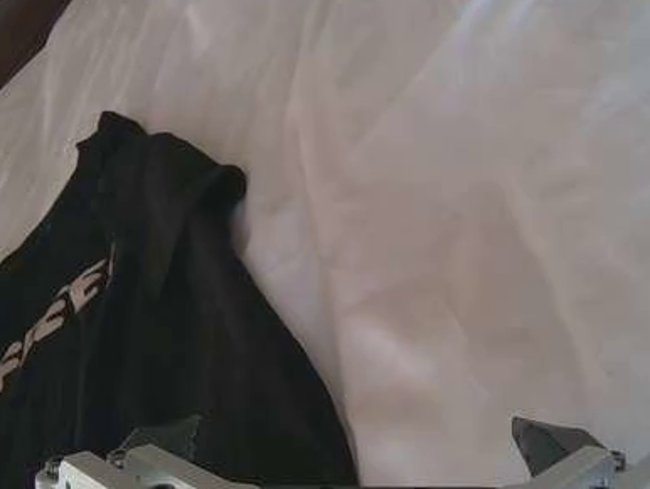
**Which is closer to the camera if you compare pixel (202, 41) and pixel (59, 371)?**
Pixel (59, 371), it seems.

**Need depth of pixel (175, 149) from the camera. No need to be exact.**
Maybe 52 cm.

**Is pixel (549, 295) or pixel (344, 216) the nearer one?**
Going with pixel (549, 295).

